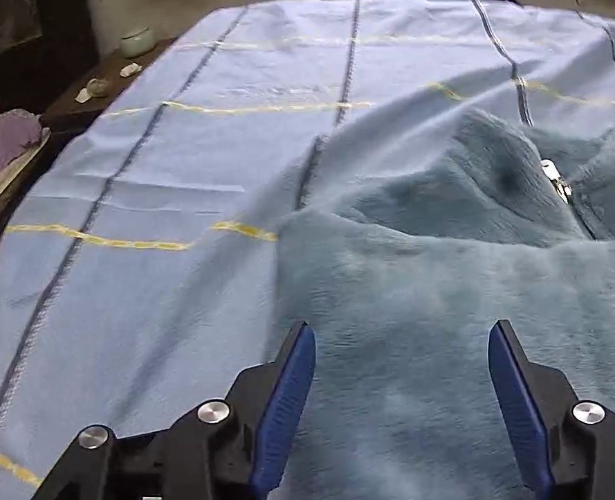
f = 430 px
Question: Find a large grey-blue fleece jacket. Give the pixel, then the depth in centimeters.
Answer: (540, 292), 15.9 centimeters

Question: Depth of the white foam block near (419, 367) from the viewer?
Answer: There isn't a white foam block in this view.

